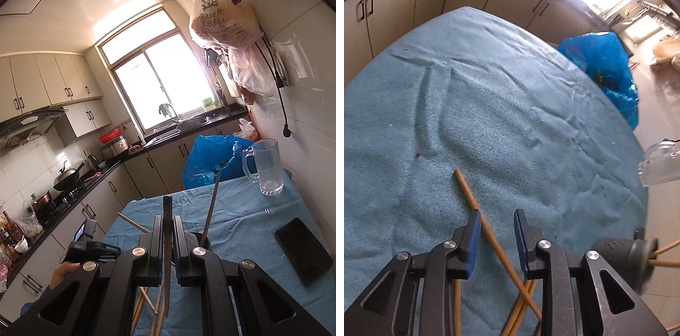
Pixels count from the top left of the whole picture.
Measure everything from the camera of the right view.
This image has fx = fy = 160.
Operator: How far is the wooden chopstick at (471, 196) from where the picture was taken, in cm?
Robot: 13.4
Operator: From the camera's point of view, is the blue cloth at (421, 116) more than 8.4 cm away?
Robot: yes
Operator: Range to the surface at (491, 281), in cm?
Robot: 12.6
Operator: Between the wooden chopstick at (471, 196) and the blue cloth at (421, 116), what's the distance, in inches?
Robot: 3.6
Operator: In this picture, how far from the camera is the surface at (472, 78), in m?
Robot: 0.163
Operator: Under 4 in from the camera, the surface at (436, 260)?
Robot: yes
